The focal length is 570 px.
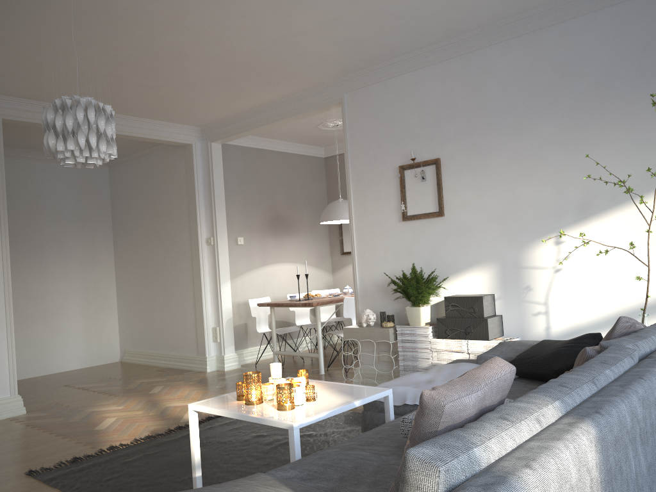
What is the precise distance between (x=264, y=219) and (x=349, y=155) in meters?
2.37

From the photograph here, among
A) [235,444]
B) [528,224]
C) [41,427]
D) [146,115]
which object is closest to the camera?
[235,444]

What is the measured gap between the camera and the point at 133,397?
5.34 m

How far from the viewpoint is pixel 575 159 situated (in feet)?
12.7

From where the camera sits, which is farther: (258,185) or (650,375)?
(258,185)

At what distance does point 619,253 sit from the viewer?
370 cm

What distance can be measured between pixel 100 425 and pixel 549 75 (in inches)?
166

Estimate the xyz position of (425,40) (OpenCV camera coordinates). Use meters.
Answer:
(0.75, -1.64, 4.35)

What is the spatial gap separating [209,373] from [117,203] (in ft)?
9.40

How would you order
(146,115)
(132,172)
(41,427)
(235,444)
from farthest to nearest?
(132,172)
(146,115)
(41,427)
(235,444)

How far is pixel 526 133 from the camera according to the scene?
4080mm

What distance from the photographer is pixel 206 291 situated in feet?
21.4

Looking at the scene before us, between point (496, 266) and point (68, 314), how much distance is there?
18.2 feet

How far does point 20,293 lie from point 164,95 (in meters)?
3.38

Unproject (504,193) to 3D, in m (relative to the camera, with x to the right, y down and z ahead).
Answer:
(1.31, -0.45, 4.21)

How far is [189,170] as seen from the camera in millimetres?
6576

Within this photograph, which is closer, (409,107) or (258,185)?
(409,107)

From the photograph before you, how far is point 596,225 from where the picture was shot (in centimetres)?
379

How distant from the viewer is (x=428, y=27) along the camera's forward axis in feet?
13.5

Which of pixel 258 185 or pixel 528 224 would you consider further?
pixel 258 185

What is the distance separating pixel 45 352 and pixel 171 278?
186cm

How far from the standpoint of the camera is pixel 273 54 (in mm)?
4420

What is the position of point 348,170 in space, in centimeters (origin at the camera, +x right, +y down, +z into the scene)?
(19, -77, 517)
